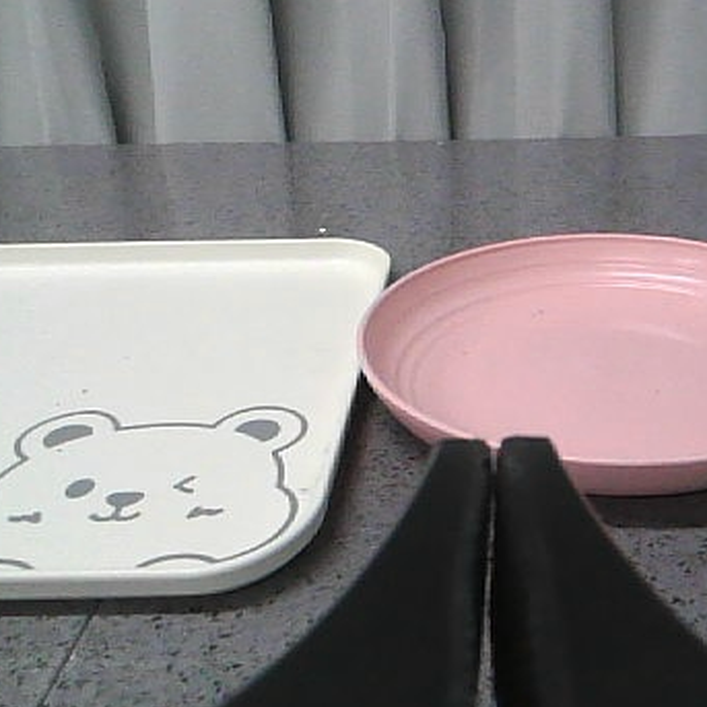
- the tray seen at x=77, y=419 offset from the jaw tips along pointing direction (centimeters): 23.8
- the pink plate offset from the jaw tips along pointing direction (centimeters): 26.7
- left/right shift for the tray seen at x=77, y=419 (centimeters): 15.4 left
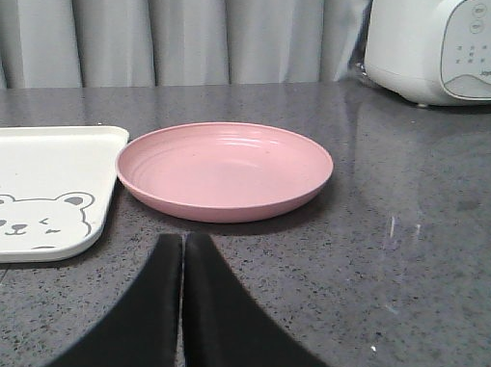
- the pink plate offset from the jaw tips along pointing direction (centimeters): 32.0
- left/right shift for the pink plate (centimeters): 1.6 right
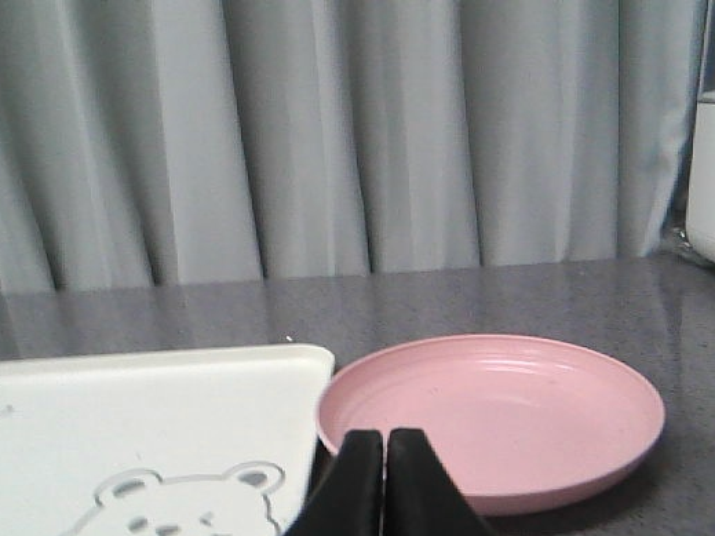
- the pink plate offset from the jaw tips along pointing direction (centimeters): 25.6
- left/right shift for the pink plate (centimeters): 9.2 right
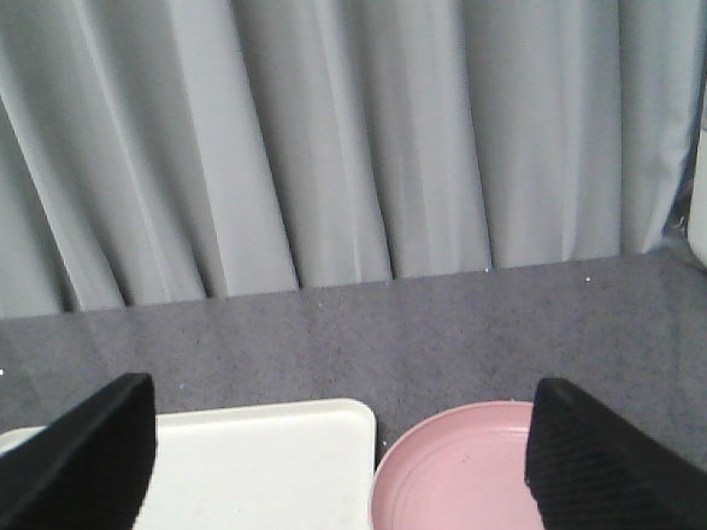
- the pink plate offset from the jaw tips along pointing direction (centimeters): 23.5
- left/right shift for the pink plate (centimeters): 7.8 right
